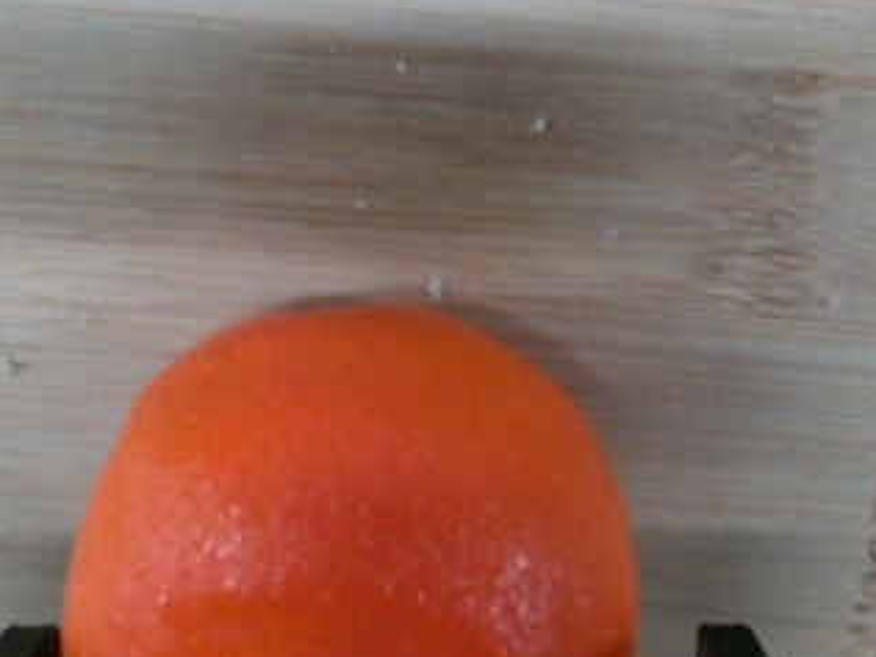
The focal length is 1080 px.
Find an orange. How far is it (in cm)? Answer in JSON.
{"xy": [350, 591], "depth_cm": 11.7}
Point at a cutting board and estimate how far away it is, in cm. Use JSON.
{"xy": [12, 65], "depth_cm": 15.4}
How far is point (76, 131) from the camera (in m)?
0.156
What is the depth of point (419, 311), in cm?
15.5
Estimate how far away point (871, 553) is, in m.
0.176
